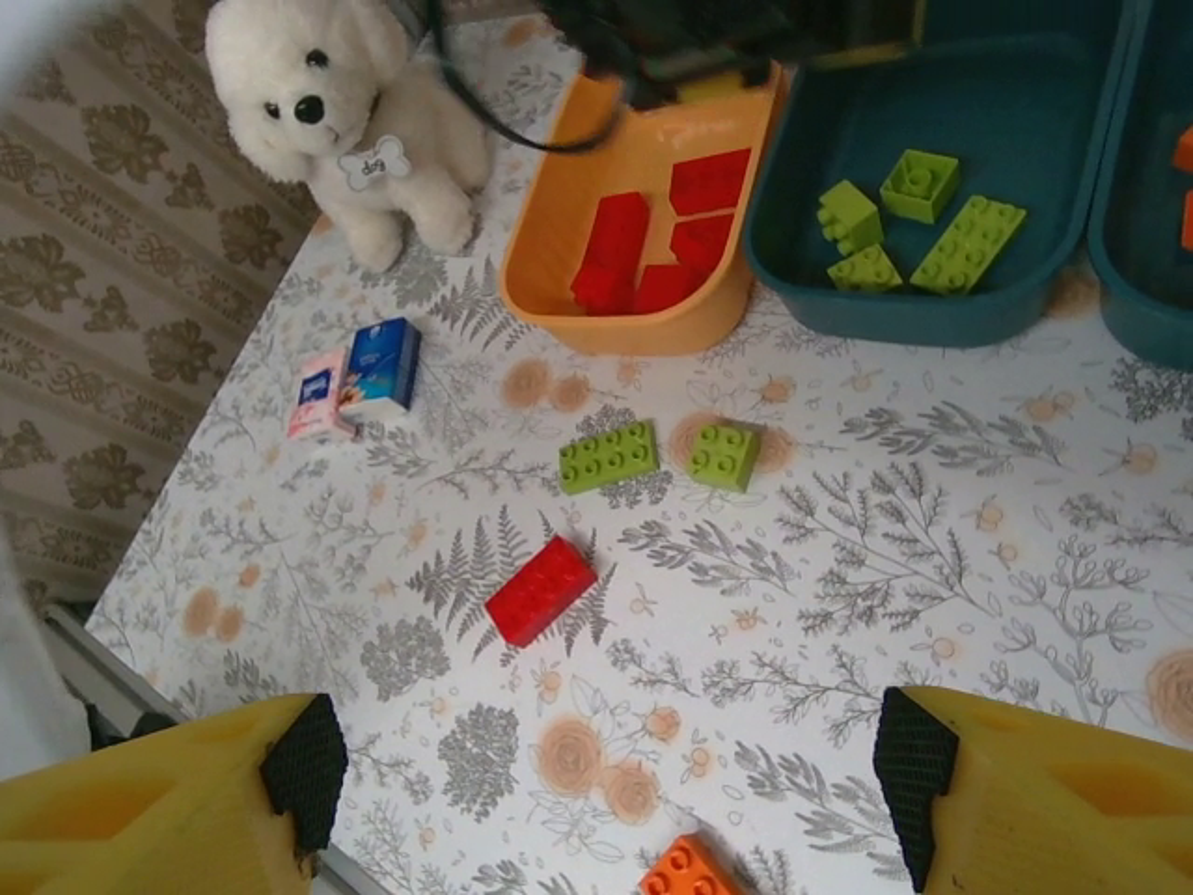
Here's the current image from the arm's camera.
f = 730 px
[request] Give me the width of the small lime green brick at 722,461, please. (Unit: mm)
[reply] 36
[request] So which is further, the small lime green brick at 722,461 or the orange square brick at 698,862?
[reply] small lime green brick
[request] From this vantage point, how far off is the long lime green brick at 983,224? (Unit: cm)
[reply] 40.1
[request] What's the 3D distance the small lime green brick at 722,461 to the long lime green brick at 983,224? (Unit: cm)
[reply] 19.6
